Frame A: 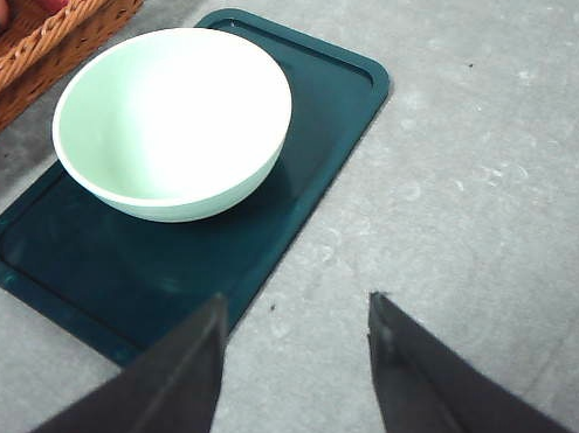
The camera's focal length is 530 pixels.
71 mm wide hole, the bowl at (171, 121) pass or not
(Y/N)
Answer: N
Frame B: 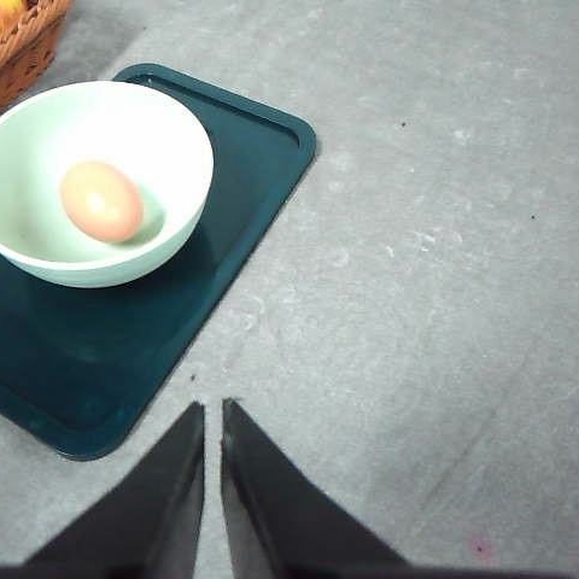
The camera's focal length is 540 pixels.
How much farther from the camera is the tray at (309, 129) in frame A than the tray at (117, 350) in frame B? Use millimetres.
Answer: 64 mm
